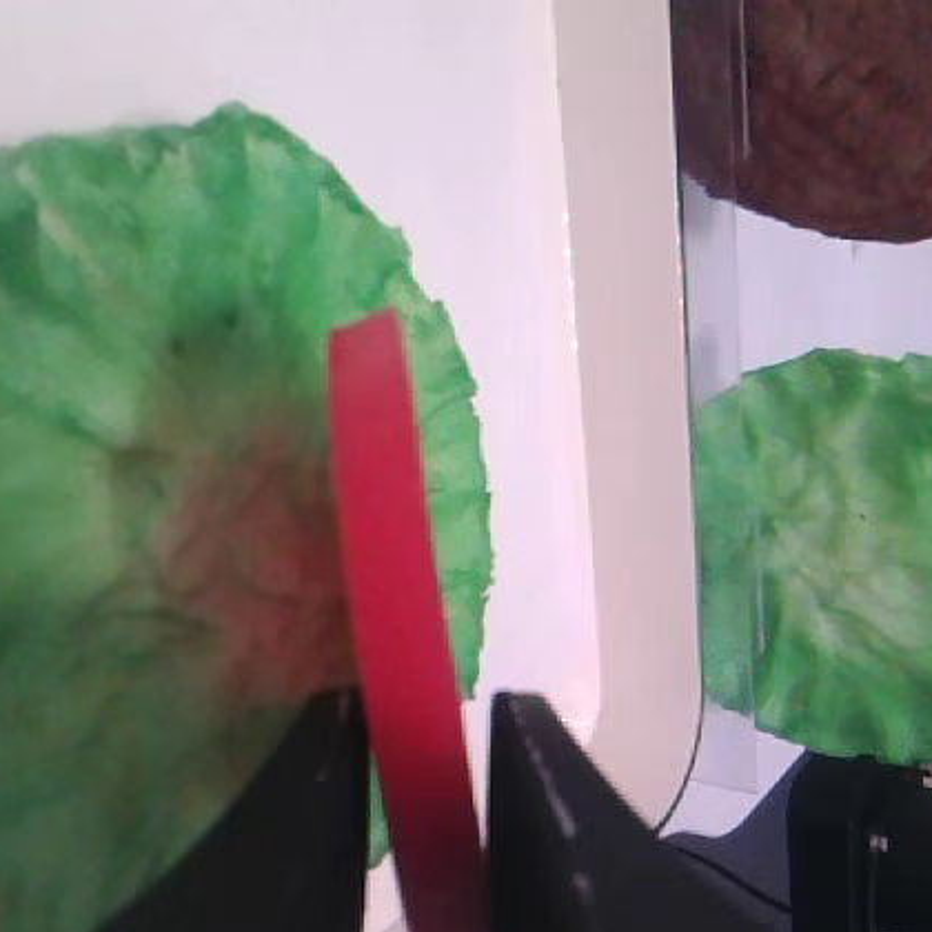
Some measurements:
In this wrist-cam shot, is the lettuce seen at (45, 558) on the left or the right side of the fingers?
left

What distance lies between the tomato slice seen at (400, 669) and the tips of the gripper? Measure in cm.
2.1 centimetres

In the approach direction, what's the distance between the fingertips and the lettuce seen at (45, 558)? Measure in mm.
20 millimetres

